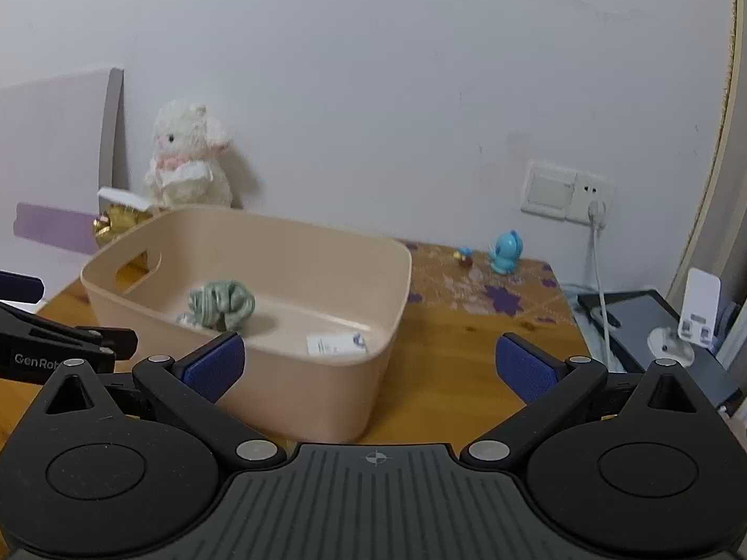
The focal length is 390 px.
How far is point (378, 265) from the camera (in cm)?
42.6
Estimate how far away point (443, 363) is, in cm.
42.4
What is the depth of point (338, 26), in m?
0.557
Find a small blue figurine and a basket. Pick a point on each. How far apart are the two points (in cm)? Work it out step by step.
Small blue figurine: pixel (505, 254), depth ≈ 60.8 cm
Basket: pixel (314, 280), depth ≈ 45.4 cm
Offset across the image ≈ 27.8 cm
Depth offset = 60.8 − 45.4 = 15.4 cm
Total distance = √(offset across the image² + depth offset²) = √(27.8² + 15.4²) = 31.8 cm
